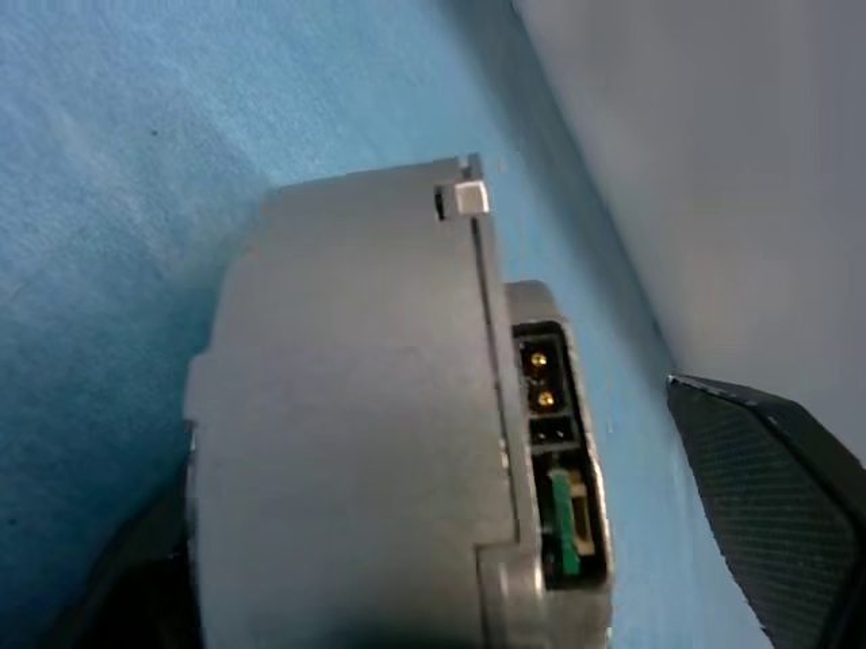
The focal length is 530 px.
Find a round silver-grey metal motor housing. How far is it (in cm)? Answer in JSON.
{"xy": [367, 433], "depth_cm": 6.0}
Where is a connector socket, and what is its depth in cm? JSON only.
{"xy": [548, 392], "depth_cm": 7.5}
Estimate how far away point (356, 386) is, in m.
0.06
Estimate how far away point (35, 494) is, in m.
0.07
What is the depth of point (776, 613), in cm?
7.2
